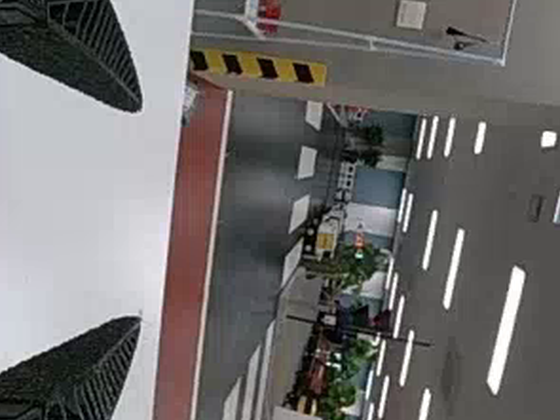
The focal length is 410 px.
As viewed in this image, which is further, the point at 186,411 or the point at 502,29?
the point at 186,411

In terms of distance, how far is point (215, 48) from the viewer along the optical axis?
2.181 meters

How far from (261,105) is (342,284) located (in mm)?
6379

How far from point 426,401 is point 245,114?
555.9 cm

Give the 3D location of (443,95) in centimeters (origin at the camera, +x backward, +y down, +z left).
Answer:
(-203.2, -57.6, -82.5)

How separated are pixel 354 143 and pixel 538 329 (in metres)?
11.179

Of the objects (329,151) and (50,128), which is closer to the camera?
(50,128)

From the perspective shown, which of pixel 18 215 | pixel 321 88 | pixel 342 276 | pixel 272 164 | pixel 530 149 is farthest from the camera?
pixel 342 276

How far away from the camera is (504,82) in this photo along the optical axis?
189.4 centimetres

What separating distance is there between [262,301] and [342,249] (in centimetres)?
505.7

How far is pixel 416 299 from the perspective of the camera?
8883mm

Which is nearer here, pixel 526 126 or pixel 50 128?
pixel 50 128

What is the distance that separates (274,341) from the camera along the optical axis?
681.6 cm

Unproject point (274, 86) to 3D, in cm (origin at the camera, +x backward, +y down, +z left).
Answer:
(-249.1, -74.4, 3.2)

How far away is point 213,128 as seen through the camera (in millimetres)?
2942

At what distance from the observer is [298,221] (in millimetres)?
7790

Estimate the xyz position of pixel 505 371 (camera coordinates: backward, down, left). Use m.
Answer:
(-3.865, 1.583, -2.211)

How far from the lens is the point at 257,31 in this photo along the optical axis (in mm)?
1958

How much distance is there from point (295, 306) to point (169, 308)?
5.628 metres

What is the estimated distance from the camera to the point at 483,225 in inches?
210.31

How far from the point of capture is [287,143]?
560.7cm

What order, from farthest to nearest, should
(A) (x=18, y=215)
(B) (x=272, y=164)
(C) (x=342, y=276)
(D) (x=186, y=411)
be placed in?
(C) (x=342, y=276) > (B) (x=272, y=164) > (D) (x=186, y=411) > (A) (x=18, y=215)

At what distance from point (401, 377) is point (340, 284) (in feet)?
7.916
